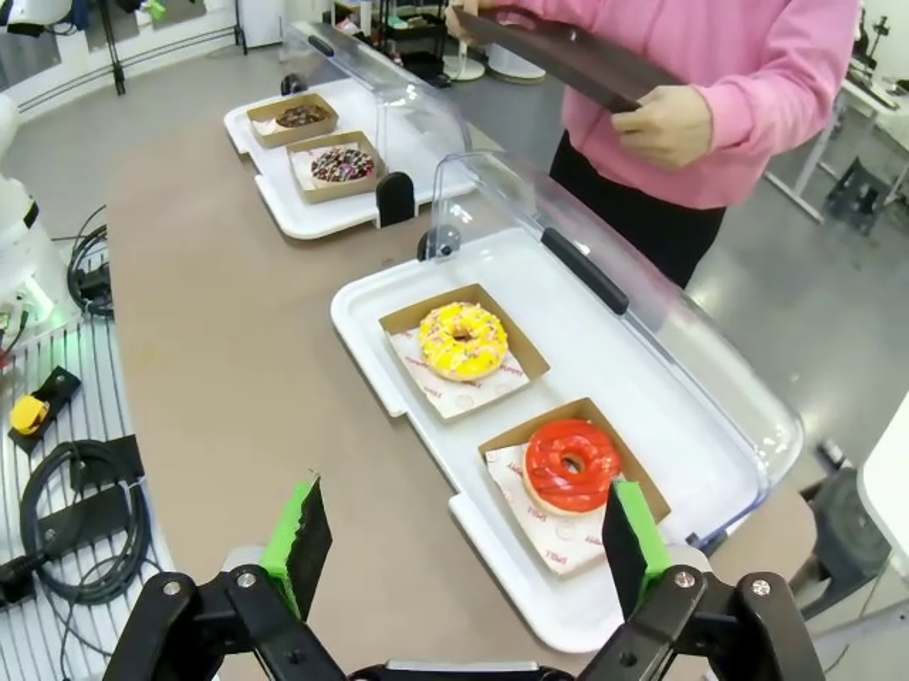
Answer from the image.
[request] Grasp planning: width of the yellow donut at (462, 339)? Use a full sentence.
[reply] The span of the yellow donut at (462, 339) from edge to edge is 9.1 cm.
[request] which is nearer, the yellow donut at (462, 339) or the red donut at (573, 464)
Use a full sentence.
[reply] Of the yellow donut at (462, 339) and the red donut at (573, 464), the lower depth value goes to the red donut.
